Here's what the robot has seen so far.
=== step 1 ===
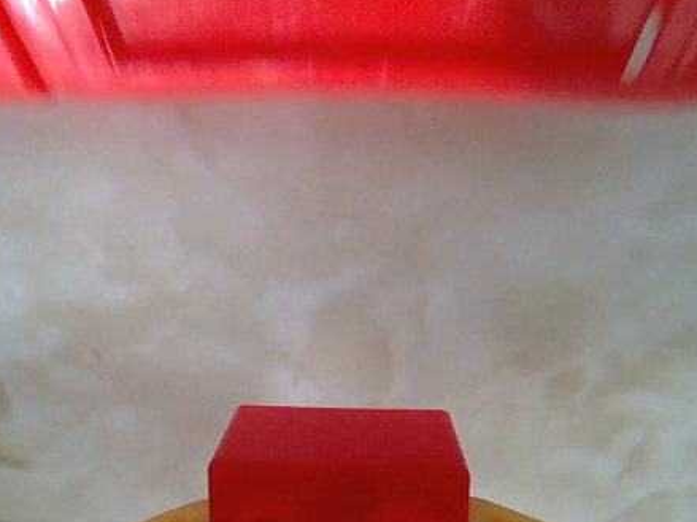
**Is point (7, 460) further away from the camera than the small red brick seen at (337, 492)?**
Yes.

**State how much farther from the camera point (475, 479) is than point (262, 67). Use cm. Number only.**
3.2

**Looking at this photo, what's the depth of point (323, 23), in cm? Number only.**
10.5

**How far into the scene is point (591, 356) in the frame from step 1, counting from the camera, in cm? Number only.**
14.1

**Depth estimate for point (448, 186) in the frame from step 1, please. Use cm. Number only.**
14.2

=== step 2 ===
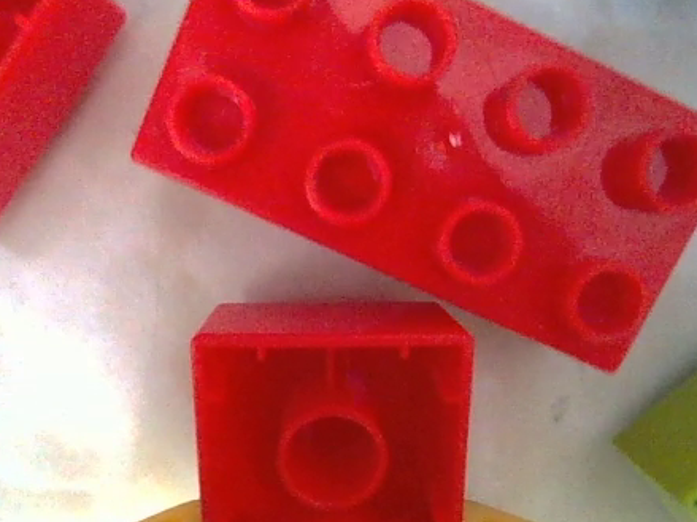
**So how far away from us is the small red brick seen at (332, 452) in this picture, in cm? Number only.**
7.0

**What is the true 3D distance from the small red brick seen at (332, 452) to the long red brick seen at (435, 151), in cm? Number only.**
3.6

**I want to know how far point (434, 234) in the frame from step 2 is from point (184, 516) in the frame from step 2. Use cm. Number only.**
5.0

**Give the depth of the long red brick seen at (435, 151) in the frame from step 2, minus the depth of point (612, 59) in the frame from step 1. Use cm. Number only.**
-3.4

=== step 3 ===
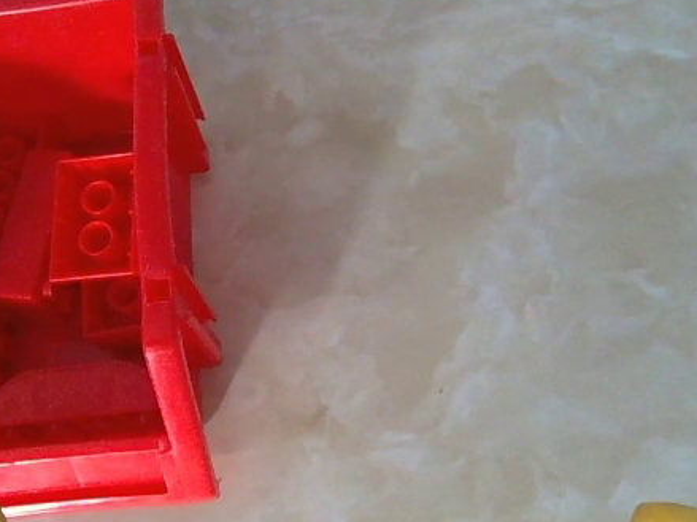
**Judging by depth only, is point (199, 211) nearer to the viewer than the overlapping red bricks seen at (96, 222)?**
No.

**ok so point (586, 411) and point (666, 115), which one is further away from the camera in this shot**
point (666, 115)

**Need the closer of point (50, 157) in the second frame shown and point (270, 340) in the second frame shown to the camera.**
point (270, 340) in the second frame shown

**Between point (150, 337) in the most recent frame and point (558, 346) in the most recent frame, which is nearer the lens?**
point (150, 337) in the most recent frame

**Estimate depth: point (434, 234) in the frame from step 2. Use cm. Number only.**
7.2

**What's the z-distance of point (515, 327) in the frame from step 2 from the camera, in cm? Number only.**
7.5

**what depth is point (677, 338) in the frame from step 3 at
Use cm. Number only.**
25.0

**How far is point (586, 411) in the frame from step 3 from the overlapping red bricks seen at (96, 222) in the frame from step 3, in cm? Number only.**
19.6

